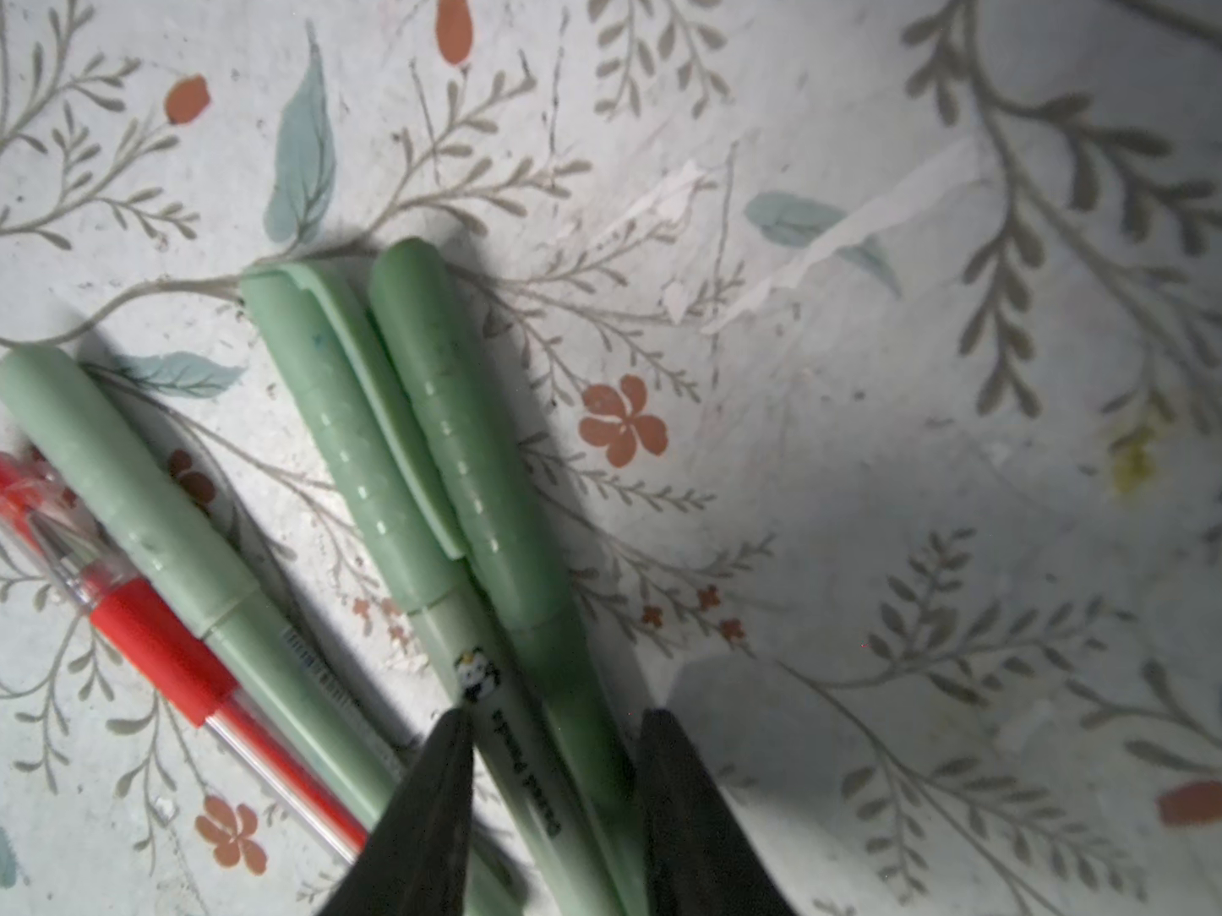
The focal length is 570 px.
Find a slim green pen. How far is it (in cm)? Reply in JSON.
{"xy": [439, 358], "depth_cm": 8.4}
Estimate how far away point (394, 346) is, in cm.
8.5
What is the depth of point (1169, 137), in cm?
7.3
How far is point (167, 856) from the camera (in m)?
0.13
